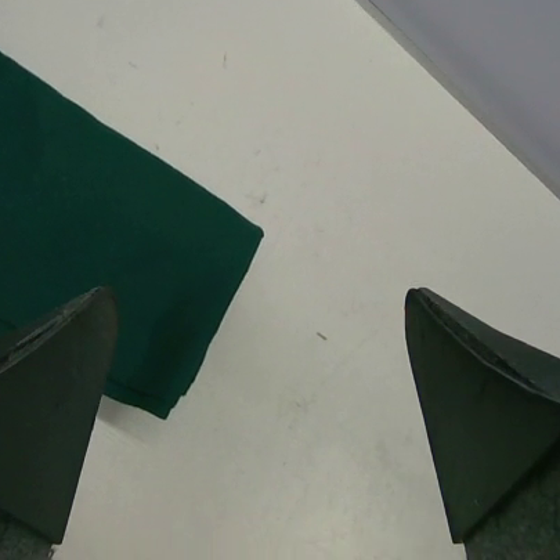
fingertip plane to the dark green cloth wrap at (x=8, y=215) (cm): 13.8
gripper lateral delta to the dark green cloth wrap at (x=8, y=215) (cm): left 16.6
